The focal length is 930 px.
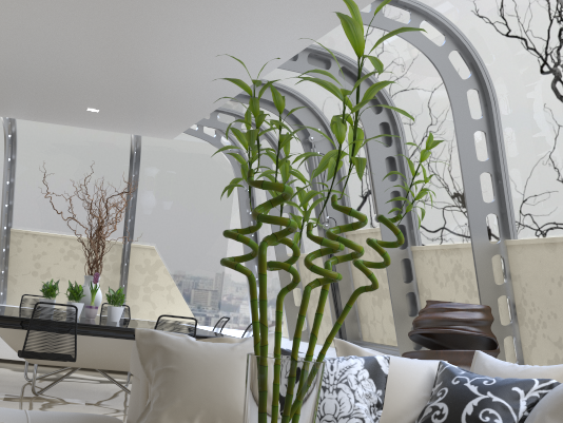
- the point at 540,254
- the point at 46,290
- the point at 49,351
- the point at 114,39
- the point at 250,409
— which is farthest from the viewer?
the point at 46,290

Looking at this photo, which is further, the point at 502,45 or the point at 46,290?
the point at 46,290

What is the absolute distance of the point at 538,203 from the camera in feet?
20.4

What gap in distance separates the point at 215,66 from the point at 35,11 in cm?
147

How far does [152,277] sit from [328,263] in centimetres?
1035

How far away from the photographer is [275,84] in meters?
9.27

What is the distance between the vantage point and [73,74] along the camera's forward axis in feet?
27.6

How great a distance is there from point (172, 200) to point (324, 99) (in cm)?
402

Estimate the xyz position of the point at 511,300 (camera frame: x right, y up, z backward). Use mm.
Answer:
(1654, -633, -6594)

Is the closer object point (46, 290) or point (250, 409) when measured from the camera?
point (250, 409)

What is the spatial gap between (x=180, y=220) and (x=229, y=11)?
673 centimetres

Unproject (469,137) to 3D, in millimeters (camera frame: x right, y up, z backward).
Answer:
(1326, 520, -6566)

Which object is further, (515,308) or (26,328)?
(26,328)

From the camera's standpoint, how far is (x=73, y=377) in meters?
11.2

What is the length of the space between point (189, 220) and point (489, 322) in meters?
7.41

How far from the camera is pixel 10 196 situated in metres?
12.4

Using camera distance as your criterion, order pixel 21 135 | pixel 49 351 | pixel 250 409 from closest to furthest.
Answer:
pixel 250 409, pixel 49 351, pixel 21 135

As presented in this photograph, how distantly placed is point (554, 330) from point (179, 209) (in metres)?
7.20

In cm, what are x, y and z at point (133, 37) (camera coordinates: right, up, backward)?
(-106, 125, -698)

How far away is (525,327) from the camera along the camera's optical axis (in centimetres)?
646

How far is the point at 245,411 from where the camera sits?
234 cm

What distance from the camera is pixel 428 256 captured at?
25.4ft

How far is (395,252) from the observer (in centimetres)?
802
